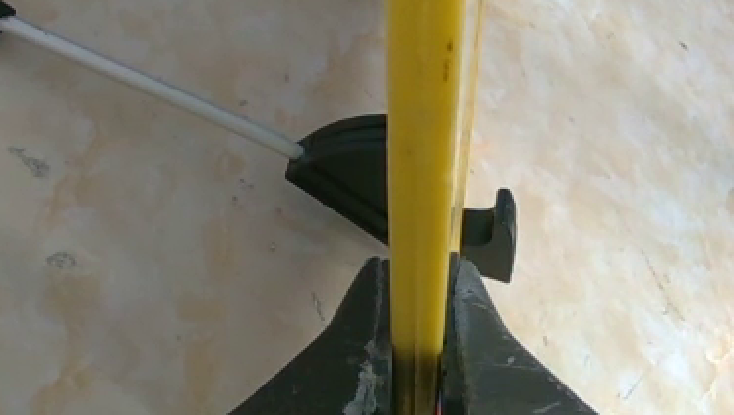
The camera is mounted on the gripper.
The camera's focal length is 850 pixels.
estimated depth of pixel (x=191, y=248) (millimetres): 221
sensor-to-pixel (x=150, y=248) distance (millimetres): 213
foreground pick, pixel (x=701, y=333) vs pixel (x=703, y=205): pixel (x=701, y=333)
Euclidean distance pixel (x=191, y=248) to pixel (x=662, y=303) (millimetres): 202
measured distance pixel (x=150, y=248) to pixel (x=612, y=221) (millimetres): 203
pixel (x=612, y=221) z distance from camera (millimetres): 345
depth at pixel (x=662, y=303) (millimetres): 337
